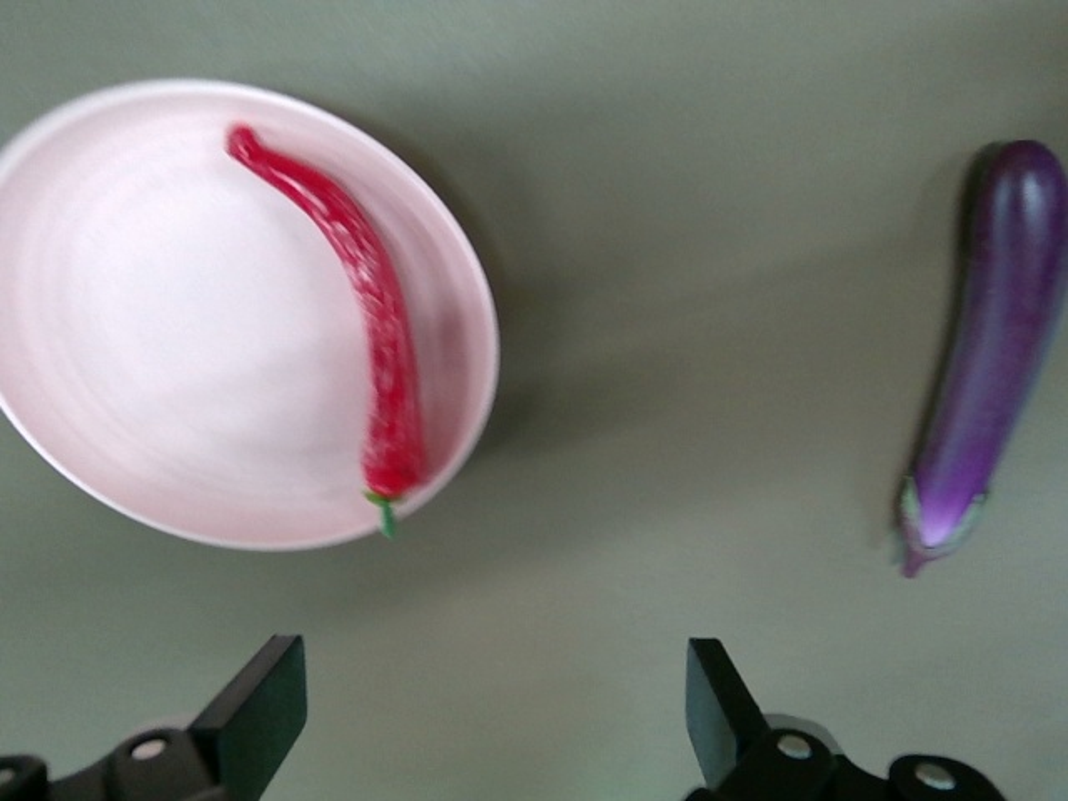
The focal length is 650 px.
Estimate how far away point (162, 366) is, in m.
0.28
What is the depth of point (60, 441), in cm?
26.7
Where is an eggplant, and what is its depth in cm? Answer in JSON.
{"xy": [1013, 254], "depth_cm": 28.7}
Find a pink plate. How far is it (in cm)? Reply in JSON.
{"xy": [184, 342], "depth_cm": 27.3}
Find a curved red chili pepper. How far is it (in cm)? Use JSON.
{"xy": [394, 458], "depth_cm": 29.0}
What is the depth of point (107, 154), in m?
0.23
